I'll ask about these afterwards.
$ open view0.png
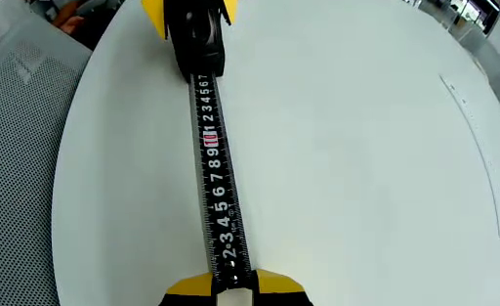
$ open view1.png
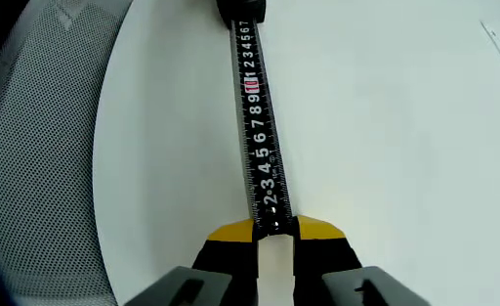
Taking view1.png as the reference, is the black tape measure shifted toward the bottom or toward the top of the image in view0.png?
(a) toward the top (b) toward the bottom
b
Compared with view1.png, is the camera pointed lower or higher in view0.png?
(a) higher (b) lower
a
